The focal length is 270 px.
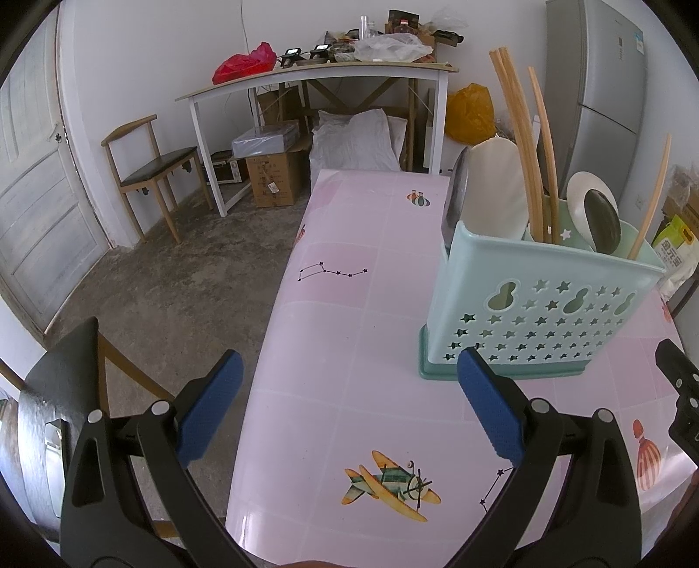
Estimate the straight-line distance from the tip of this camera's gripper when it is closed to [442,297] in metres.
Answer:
0.075

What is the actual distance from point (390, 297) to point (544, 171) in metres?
2.115

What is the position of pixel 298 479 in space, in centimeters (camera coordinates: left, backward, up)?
(3.9, -15.5, -14.8)

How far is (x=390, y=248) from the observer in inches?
13.37

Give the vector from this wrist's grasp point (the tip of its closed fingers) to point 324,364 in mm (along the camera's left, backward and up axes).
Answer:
(23, -97, -41)

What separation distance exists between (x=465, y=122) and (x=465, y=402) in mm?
1682

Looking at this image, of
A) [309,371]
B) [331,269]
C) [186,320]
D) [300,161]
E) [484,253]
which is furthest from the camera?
[300,161]

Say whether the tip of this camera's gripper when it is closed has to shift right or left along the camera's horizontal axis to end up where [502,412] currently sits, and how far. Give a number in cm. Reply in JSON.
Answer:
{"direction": "right", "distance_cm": 4.6}

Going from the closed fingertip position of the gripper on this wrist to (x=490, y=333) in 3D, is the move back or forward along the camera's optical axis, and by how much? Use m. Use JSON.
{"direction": "forward", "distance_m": 0.035}

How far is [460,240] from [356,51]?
1084mm

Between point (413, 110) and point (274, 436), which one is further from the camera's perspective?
point (413, 110)

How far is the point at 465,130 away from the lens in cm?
138.6

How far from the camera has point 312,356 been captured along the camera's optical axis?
23.4cm

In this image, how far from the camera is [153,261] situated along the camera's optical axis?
1129 mm

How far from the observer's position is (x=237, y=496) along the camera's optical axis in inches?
5.58

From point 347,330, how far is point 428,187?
34.0 cm

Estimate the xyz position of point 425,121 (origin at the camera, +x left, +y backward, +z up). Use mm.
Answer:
(-490, -1509, 1033)

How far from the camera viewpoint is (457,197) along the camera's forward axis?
0.138 m

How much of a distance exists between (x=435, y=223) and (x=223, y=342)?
0.750 metres

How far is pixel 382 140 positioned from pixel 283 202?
2.159ft

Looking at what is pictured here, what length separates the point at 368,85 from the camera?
154.3cm

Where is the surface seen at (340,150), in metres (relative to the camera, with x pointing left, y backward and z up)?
(0.059, -1.357, 0.698)

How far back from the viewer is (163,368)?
713 mm

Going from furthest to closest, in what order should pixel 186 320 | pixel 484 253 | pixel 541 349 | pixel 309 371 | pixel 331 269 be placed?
pixel 186 320 > pixel 331 269 > pixel 309 371 > pixel 541 349 > pixel 484 253

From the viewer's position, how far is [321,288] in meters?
0.294

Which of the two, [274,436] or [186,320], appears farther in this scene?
[186,320]

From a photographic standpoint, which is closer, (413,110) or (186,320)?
(186,320)
